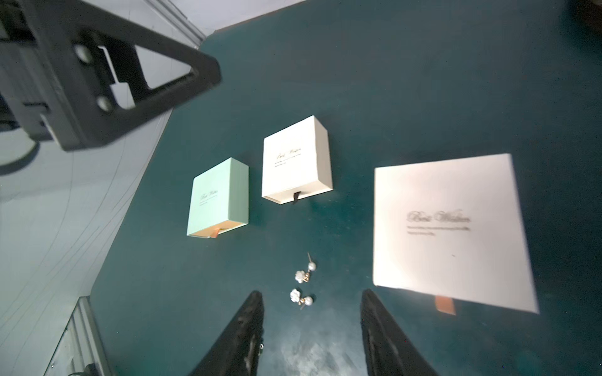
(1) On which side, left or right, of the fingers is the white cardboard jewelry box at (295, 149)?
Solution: Left.
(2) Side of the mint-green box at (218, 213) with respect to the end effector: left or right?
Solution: Left.
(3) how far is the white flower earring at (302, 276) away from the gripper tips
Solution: 15 centimetres.
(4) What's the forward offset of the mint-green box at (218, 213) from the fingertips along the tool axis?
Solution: 18 centimetres.
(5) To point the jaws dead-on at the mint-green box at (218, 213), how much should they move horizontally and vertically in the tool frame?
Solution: Left by 12 centimetres, down by 8 centimetres.
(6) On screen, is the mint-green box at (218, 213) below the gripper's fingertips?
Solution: No.
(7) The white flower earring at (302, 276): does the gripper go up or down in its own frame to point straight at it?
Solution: Down.
